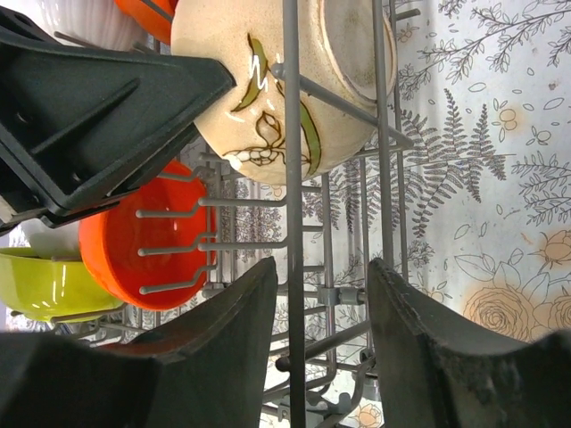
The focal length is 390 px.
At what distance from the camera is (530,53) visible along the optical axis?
0.22 m

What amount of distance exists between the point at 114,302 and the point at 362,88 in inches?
10.94

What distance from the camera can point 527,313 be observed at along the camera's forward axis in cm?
21.1

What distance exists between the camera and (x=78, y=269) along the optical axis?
12.35 inches

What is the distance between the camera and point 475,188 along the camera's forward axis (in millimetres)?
232

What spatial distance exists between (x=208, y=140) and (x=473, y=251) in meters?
0.17

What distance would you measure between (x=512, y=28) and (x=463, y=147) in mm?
76

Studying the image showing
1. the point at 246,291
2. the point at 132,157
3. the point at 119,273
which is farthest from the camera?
the point at 119,273

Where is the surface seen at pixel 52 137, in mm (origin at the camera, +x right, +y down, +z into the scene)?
(-91, -30, 159)

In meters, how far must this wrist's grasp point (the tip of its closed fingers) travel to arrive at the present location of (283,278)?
0.18

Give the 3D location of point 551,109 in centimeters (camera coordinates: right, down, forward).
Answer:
(15.4, -6.1, 20.8)

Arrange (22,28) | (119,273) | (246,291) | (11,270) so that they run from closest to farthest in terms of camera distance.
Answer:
(246,291), (22,28), (119,273), (11,270)

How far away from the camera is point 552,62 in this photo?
0.21m

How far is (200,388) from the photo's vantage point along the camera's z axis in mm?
63

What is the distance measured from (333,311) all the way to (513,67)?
7.94 inches

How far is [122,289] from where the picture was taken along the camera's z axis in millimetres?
261

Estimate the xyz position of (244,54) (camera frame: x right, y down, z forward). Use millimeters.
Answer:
(-17, -66, 163)

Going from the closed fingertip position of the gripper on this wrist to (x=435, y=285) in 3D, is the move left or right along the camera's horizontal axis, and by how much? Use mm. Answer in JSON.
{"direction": "right", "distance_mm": 85}

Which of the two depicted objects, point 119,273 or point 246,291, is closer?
point 246,291

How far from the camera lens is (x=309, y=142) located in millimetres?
173

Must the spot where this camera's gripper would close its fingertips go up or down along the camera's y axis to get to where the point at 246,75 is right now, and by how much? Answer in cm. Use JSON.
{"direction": "up", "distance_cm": 7.8}

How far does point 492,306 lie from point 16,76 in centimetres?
26.6

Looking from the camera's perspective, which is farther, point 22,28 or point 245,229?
point 245,229

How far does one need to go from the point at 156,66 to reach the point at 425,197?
178mm

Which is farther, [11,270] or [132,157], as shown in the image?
[11,270]

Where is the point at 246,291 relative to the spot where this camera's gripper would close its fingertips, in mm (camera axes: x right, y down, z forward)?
(-24, 1, -41)

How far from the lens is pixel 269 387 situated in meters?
0.32
